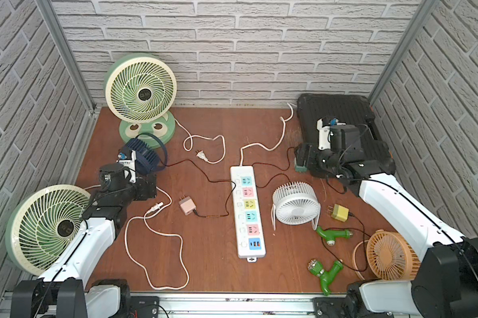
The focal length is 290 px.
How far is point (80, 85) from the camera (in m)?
1.15
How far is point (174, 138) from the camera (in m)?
1.12
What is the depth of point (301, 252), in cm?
85.7
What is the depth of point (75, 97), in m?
1.16
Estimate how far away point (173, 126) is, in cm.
113.4
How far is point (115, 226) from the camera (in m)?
0.62
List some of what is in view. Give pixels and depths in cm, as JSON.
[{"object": "pink usb charger", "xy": [187, 204], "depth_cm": 92.7}, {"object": "thin black fan cable", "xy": [179, 162], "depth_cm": 102.0}, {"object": "white power strip cable", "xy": [287, 120], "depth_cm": 118.2}, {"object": "green toy drill", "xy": [313, 268], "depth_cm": 80.1}]
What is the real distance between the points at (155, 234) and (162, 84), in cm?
47.7
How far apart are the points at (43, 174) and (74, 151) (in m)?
0.20
